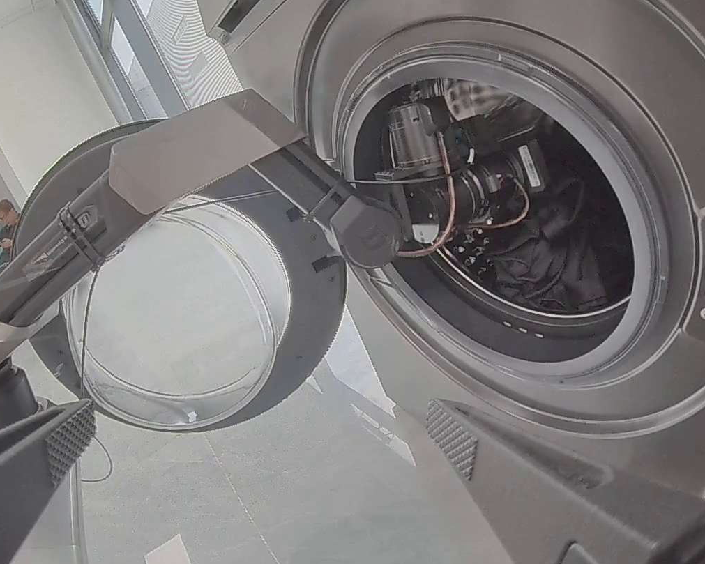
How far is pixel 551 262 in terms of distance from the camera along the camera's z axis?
40.9 centimetres

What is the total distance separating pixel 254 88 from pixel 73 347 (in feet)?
1.398

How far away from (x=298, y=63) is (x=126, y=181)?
0.209m

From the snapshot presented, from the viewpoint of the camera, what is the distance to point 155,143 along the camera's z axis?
222 mm

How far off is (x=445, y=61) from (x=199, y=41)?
6.477ft

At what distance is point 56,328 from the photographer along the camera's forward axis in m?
0.374

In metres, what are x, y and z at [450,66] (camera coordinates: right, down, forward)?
(0.071, -0.137, 0.214)

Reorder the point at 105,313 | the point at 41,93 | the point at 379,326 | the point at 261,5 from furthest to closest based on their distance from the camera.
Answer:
the point at 41,93
the point at 379,326
the point at 105,313
the point at 261,5

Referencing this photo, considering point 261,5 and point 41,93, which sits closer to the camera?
point 261,5

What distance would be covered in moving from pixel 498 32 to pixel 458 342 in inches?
13.06

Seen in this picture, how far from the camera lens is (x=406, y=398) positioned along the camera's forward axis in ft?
2.236

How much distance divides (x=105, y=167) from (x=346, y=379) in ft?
2.311

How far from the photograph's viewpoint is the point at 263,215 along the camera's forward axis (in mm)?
412

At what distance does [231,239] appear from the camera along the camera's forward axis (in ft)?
1.338

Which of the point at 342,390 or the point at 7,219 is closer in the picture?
the point at 342,390

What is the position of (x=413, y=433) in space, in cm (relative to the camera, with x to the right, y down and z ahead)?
(12.5, 29.2, 70.2)

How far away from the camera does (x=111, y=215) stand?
0.775 feet

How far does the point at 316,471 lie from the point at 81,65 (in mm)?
4257

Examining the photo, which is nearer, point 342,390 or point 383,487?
point 383,487

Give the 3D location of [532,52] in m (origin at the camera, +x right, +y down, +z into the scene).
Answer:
(0.109, -0.123, 0.176)

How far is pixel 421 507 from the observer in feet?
1.891

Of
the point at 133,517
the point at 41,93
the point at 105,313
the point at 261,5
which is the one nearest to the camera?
the point at 261,5

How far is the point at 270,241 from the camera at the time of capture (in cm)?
42.8
